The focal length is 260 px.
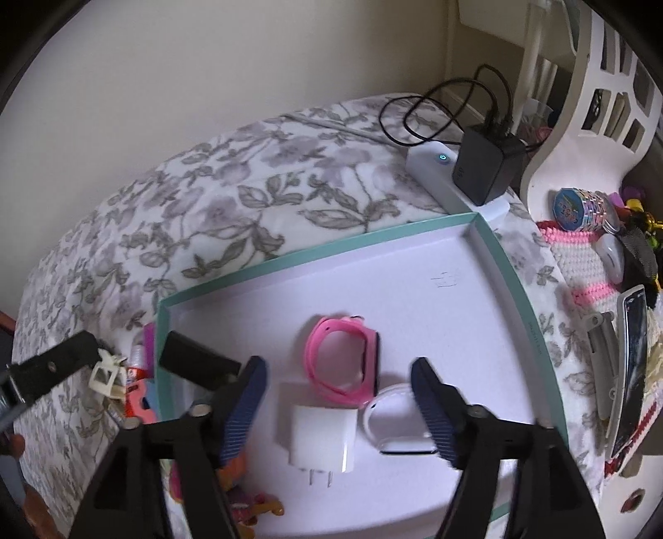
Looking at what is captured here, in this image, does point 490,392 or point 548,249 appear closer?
point 490,392

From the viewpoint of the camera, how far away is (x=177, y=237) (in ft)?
0.833

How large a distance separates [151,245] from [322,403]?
0.912 feet

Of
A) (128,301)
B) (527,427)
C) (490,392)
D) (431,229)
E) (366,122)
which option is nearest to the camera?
(527,427)

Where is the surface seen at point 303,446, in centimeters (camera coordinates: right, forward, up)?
(-1.9, 13.4, -9.4)

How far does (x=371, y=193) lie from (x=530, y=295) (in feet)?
0.604

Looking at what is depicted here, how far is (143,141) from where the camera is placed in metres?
0.301

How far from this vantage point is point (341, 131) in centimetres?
29.8

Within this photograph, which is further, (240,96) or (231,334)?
(240,96)

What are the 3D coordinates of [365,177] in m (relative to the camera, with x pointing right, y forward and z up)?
(0.032, 0.253, 0.123)

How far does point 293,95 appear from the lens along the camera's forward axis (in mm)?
338

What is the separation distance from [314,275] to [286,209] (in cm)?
8.4

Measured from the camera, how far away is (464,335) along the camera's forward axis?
17.6 centimetres

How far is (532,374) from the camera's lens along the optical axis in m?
0.149

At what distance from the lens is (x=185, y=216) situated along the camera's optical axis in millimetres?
267

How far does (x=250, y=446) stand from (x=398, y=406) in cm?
11.4

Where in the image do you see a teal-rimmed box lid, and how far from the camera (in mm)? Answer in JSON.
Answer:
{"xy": [329, 248], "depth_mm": 194}

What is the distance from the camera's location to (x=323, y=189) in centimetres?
25.1
